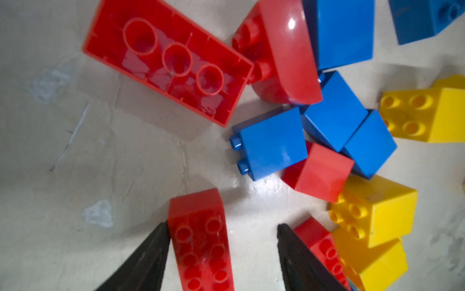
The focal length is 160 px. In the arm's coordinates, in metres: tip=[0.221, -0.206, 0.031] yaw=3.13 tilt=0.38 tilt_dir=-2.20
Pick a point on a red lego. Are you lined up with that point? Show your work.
Red lego: at (196, 213)
Where the gripper would land: (223, 234)
Offset right in the picture ≈ -0.015 m
Offset up in the picture ≈ 0.014 m
Picture right, in the arm's axes = (cos(yaw), sin(yaw)) = (cos(3.13), sin(3.13)) = (-1.000, 0.012)
Picture up, in the arm's axes = (-sin(yaw), cos(yaw)) = (-0.012, -1.000)
Move = offset right × picture right + offset up × picture up = -0.015 × (-1.000, 0.012) + 0.014 × (-0.012, -1.000) = (0.015, -0.014) m
New position = tip + move = (0.221, -0.206) + (0.015, -0.014) = (0.236, -0.220) m
Distance to move = √(0.015² + (-0.014)²) = 0.021 m
Lined up (within 0.02 m)? 0.021 ≥ 0.02, so no
